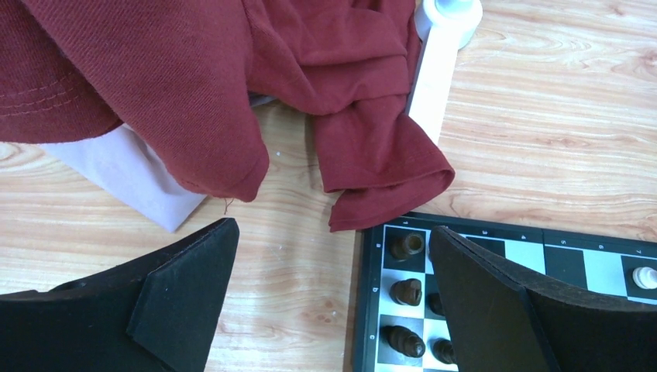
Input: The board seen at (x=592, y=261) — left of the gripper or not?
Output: no
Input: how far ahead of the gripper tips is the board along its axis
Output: 45mm
